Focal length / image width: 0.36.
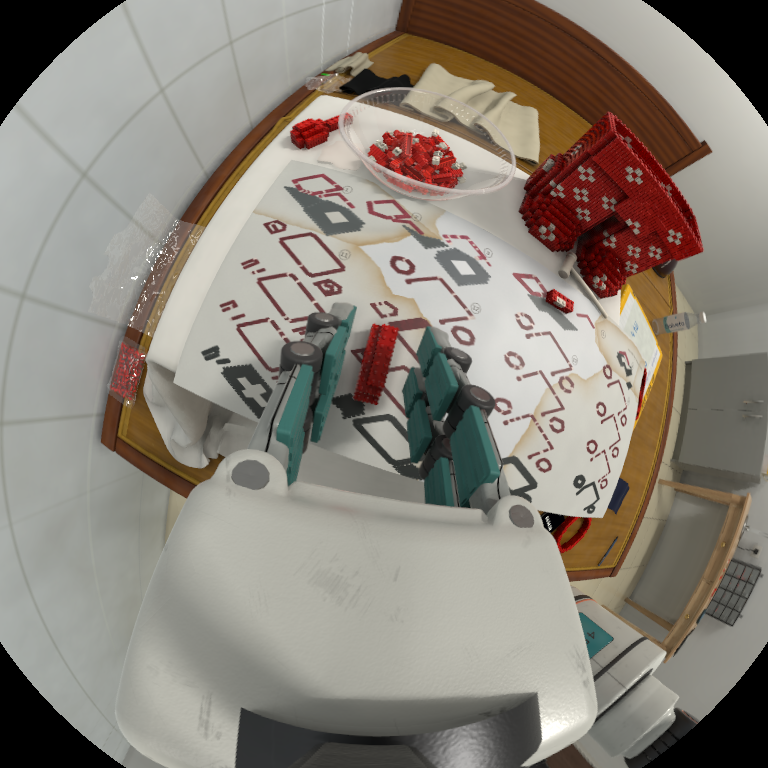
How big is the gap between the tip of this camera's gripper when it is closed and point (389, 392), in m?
0.058

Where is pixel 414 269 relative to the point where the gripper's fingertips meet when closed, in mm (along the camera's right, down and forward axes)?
(26, -83, 61)

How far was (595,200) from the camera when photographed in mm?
166

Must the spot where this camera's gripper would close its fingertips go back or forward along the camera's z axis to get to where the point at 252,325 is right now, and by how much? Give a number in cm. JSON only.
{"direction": "forward", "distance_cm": 4.2}

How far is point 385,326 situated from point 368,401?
5.2 cm

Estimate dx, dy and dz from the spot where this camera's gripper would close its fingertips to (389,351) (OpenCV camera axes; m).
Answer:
(0.006, -0.013, 0.034)

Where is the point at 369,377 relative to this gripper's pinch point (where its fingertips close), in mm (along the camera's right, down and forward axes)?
(-7, 4, 32)

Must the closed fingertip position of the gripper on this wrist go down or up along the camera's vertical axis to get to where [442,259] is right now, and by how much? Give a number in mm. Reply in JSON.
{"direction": "up", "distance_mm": 96}

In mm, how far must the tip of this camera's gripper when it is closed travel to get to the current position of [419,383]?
24

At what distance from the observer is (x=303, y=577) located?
0.034 metres

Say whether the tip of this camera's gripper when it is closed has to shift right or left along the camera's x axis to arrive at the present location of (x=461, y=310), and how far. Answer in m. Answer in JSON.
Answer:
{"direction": "right", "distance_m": 0.065}

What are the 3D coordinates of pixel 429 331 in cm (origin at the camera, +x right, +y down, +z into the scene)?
(2.5, -2.9, 14.9)

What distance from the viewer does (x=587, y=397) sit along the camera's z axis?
23.3cm

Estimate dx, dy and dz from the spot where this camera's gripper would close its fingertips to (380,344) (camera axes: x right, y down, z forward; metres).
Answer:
(0.000, -0.017, 0.032)

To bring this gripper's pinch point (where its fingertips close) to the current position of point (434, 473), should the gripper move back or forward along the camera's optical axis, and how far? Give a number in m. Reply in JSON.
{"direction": "back", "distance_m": 0.037}

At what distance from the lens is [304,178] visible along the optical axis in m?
0.198

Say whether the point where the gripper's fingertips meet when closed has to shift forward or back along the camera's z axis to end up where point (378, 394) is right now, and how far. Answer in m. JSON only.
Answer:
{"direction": "forward", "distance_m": 0.037}

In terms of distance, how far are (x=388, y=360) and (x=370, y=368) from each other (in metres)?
0.013

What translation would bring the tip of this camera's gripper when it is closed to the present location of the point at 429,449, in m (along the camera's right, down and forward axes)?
(0.022, 0.038, -0.027)

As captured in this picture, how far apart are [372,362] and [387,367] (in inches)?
0.76
